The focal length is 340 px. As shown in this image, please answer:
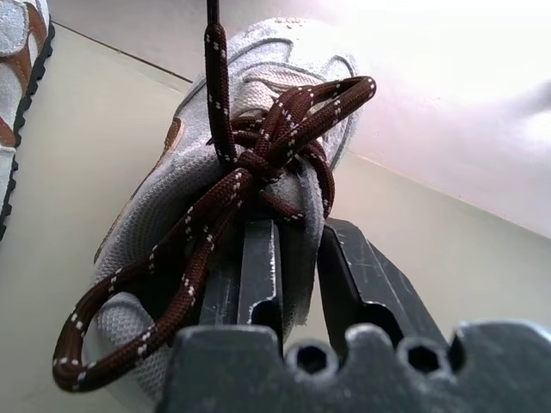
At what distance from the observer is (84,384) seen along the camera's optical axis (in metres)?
0.060

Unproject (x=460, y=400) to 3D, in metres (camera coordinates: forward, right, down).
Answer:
(0.042, 0.024, 0.024)

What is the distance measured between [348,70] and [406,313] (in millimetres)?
88

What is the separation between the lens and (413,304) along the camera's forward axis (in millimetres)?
63

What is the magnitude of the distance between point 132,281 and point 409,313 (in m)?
0.059

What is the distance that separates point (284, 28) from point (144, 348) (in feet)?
0.364

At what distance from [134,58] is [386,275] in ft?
0.715

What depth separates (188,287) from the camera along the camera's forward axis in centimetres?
6.9

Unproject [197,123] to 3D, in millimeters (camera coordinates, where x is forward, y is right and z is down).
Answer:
(110, -24, -27)

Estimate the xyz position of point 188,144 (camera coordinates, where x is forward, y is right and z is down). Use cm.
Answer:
(10.1, -2.5, -1.8)

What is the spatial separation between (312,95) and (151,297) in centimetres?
6.5

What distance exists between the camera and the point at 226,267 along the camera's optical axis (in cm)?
7.3

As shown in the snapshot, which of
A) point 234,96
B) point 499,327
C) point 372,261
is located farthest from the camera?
point 234,96

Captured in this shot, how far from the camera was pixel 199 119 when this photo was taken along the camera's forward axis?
4.39 inches

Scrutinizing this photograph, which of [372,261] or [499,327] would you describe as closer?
[499,327]

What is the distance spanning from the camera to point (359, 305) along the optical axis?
0.062 meters

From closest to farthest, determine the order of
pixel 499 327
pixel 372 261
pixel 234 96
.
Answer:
pixel 499 327 < pixel 372 261 < pixel 234 96

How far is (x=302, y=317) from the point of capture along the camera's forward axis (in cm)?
9.5

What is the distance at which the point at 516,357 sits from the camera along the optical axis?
4.5 cm

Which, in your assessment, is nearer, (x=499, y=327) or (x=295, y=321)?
(x=499, y=327)

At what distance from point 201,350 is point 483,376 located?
3.8 cm

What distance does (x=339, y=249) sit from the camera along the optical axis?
0.076 meters

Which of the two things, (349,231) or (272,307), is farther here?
(349,231)
